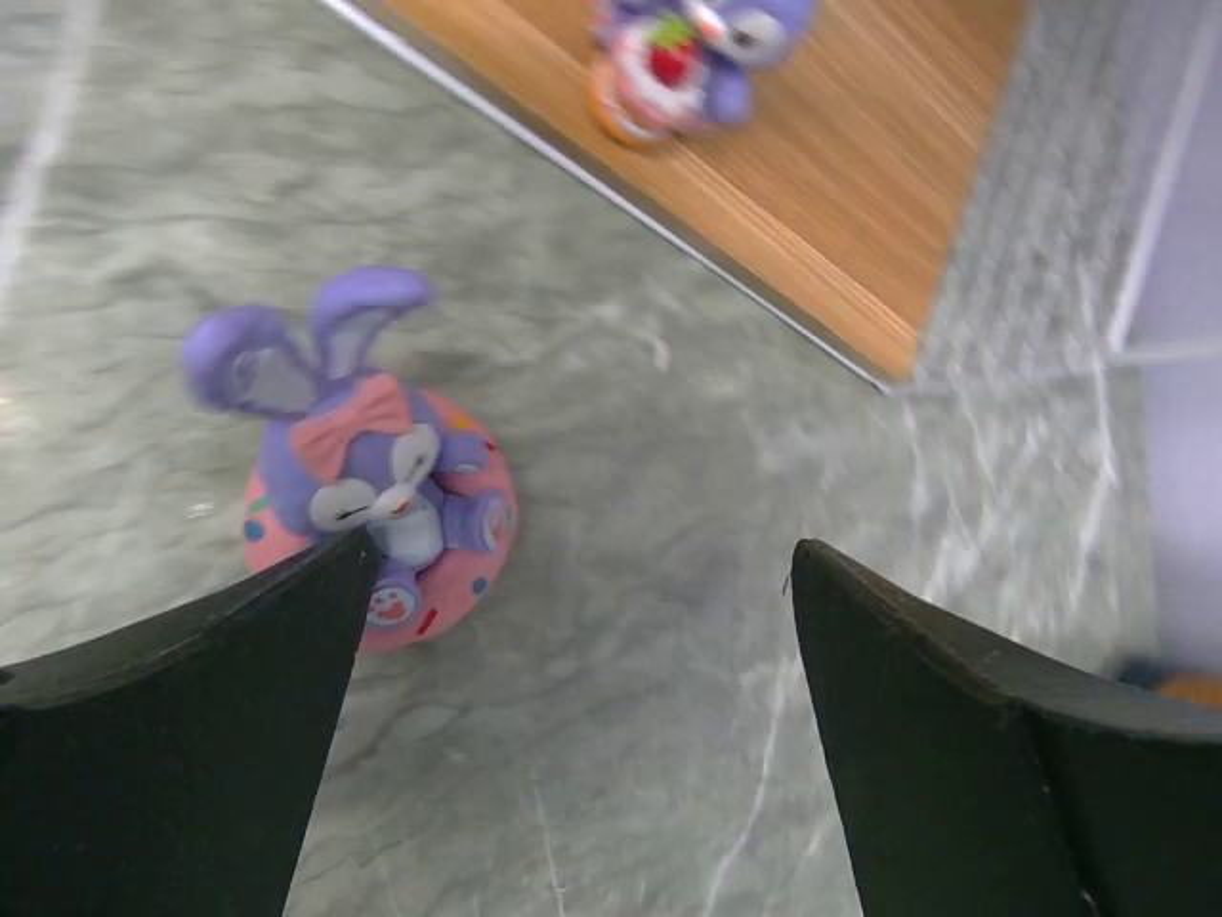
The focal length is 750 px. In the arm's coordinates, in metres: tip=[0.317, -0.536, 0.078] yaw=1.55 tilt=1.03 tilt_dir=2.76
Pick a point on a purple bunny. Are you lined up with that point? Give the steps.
Purple bunny: pixel (354, 449)
Spot straight below the gripper: (512, 542)
Gap right in the picture ≈ -0.041 m
Gap up in the picture ≈ 0.019 m
Picture right, in the arm's axes = (cos(yaw), sin(yaw)) = (cos(1.55), sin(1.55)) = (0.021, 1.000)
Picture up, in the arm's axes = (-sin(yaw), cos(yaw)) = (-1.000, 0.021)
Move = gap right × picture right + gap up × picture up = -0.041 × (0.021, 1.000) + 0.019 × (-1.000, 0.021) = (-0.020, -0.041) m
New position = tip + move = (0.317, -0.536) + (-0.020, -0.041) = (0.297, -0.577) m
Length of the move = √((-0.020)² + (-0.041)²) = 0.046 m
Lined up (within 0.02 m)? 0.046 ≥ 0.02, so no
